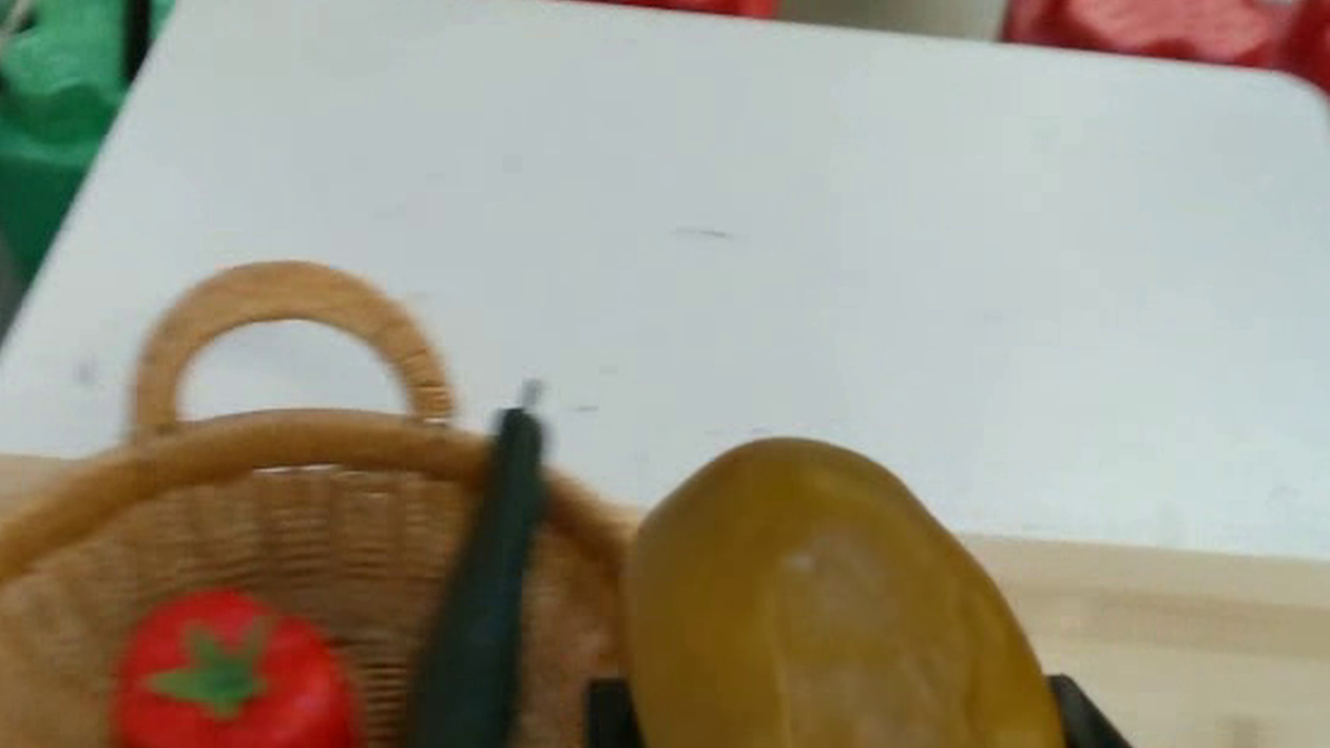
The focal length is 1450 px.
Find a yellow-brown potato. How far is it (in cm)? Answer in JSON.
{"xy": [845, 705], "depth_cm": 15.0}
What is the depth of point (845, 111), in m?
0.743
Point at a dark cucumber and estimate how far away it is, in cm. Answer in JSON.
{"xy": [467, 674], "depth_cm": 42.5}
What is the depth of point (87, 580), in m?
0.488
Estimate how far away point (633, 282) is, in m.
0.664
